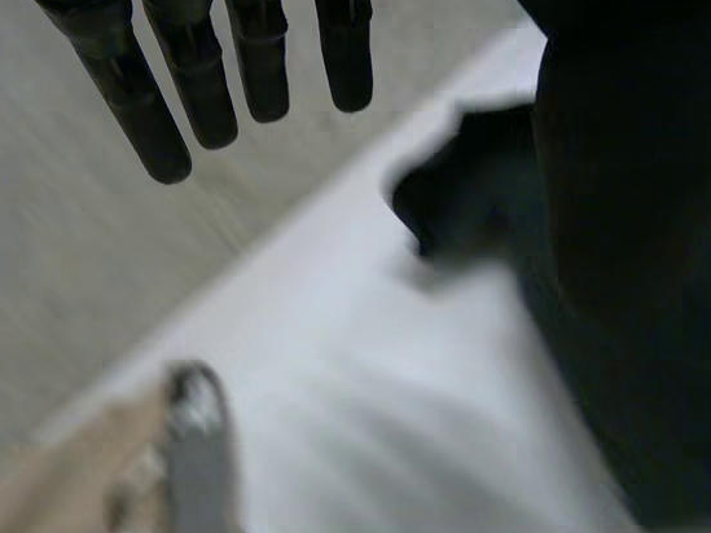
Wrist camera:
Please identify which of the spot at pixel [377, 474] and the spot at pixel [491, 69] is nearest the camera. Tell me briefly.
Pretty sure it's the spot at pixel [377, 474].
Camera distance of the spot at pixel [567, 329]? Tell me briefly.
29.0 cm from the camera.
Of the two, the spot at pixel [298, 377] and the spot at pixel [51, 202], which one is farther back? Tell me briefly.
That would be the spot at pixel [51, 202].
how far between the spot at pixel [377, 474] and the spot at pixel [51, 202]
Tell me briefly.
Approximately 47.1 cm.
distance from camera to the spot at pixel [369, 113]? Tell me briefly.
That's 74.9 cm.
What's the camera's distance to the spot at pixel [51, 362]? Tell me briefly.
About 55.4 cm.
